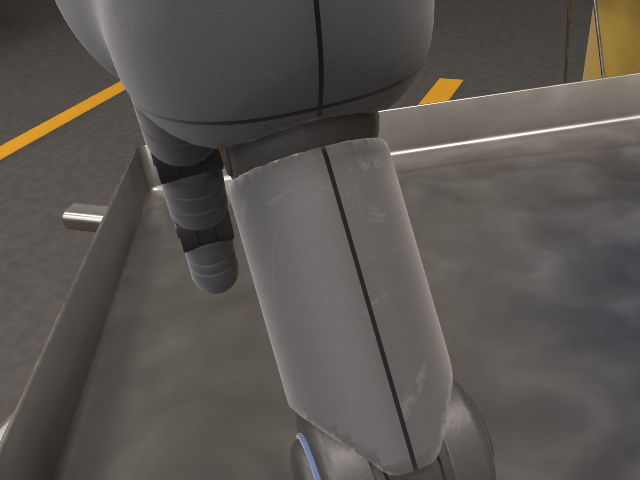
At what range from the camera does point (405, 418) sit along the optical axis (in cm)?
9.3

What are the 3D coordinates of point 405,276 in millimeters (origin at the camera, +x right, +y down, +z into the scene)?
(14, 6, 97)

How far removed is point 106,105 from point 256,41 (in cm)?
339.4

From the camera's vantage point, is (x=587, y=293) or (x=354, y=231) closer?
(x=354, y=231)

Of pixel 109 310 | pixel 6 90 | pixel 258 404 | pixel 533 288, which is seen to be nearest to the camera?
pixel 258 404

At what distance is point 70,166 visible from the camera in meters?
2.635

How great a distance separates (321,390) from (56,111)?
11.439ft

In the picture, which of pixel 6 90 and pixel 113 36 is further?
pixel 6 90

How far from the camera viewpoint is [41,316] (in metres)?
1.801

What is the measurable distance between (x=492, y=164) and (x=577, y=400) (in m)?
0.278

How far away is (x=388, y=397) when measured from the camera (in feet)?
0.305

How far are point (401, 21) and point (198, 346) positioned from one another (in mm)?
269

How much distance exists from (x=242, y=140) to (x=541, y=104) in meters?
0.513

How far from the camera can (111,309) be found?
36.8 cm

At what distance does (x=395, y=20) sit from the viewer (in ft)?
0.281

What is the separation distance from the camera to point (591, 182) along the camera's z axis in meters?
0.454

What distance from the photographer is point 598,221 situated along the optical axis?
15.78 inches

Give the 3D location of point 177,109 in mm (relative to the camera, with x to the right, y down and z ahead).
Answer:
(-21, -19, 89)

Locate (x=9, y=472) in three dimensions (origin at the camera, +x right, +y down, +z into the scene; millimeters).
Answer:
(-112, 84, 220)

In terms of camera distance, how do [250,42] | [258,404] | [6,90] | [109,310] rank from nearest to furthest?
[250,42] → [258,404] → [109,310] → [6,90]

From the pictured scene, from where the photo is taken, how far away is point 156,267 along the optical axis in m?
0.413

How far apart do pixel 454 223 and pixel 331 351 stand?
13.43 inches
